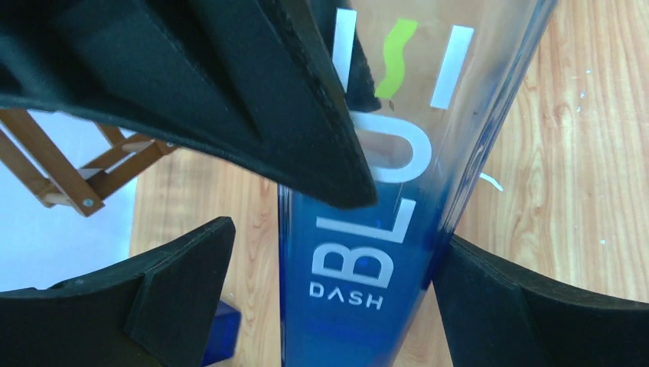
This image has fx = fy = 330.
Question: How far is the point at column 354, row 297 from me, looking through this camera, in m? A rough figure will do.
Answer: 0.12 metres.

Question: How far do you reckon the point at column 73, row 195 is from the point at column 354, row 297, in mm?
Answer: 319 millimetres.

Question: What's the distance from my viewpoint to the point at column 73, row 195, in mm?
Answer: 310 millimetres.

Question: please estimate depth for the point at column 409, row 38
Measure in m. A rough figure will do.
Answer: 0.07 metres.

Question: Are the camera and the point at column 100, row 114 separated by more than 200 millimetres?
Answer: Nope.

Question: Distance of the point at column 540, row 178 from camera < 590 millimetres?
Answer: Yep.

